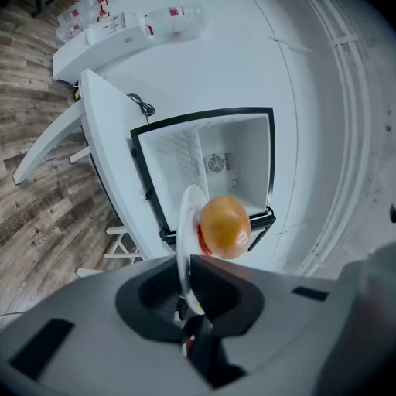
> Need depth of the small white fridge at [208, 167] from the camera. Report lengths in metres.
Looks like 0.567 metres.
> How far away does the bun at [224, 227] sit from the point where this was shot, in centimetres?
Somewhere near 12.5 centimetres.
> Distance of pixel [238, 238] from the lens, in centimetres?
About 12.4 centimetres from the camera.
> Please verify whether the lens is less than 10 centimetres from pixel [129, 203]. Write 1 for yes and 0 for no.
0
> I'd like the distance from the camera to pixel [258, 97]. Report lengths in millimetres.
It's 786 millimetres away.
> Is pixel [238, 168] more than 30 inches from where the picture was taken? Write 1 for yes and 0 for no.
0
